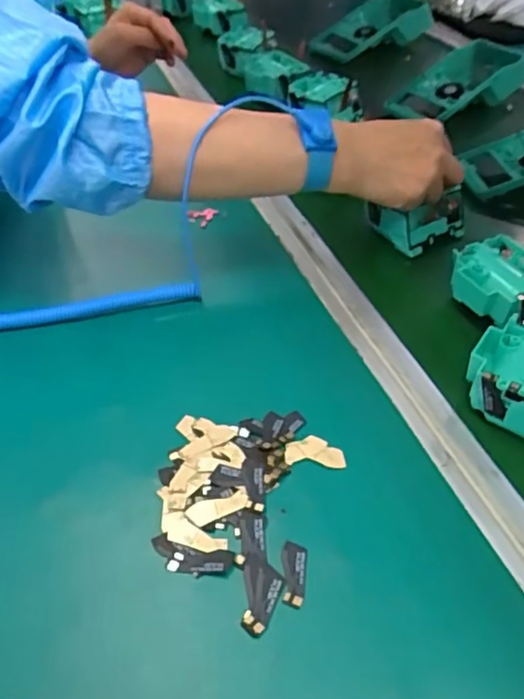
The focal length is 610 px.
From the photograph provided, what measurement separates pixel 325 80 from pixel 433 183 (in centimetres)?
33.9

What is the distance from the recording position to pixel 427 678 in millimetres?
274

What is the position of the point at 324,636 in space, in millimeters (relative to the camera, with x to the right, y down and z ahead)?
(32, 146, 292)

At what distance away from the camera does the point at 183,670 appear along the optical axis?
11.14 inches

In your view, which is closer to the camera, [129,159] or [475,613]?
[475,613]

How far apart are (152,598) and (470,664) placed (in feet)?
0.542

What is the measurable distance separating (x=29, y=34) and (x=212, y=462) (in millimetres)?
290

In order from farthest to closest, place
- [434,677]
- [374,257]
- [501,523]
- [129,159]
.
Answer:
[374,257], [129,159], [501,523], [434,677]

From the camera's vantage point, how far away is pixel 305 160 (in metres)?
0.476

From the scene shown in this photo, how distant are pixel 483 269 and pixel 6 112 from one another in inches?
14.00

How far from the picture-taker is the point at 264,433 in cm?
39.0

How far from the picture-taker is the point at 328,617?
0.981 feet

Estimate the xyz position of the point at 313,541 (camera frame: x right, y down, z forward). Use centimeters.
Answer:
(2.9, 10.9, 33.2)

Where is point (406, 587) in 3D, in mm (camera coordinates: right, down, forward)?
(78, 128, 311)

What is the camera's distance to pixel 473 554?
0.328m

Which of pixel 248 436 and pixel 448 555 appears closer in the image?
pixel 448 555

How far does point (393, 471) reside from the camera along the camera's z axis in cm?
37.2

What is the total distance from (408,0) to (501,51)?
26.2 cm

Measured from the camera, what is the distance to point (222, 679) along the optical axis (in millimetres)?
279

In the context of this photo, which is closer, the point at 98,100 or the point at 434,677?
the point at 434,677

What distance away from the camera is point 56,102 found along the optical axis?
16.08 inches

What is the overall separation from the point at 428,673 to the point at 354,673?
0.036 m

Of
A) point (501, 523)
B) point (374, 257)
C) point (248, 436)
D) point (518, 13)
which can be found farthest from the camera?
point (518, 13)
